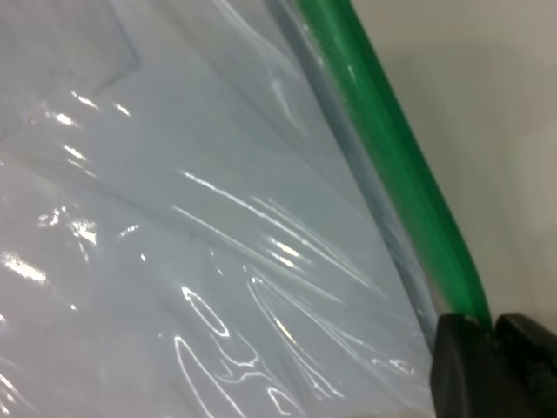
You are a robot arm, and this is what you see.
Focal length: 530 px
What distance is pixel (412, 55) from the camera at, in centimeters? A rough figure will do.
19 cm.

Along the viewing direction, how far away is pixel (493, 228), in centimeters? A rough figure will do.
17 cm.

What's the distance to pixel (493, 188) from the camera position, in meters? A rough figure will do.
0.17 m.

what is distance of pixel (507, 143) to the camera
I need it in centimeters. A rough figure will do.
17 cm.

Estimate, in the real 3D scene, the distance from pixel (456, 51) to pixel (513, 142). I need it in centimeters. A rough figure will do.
4 cm.

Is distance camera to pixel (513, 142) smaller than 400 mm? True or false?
True.

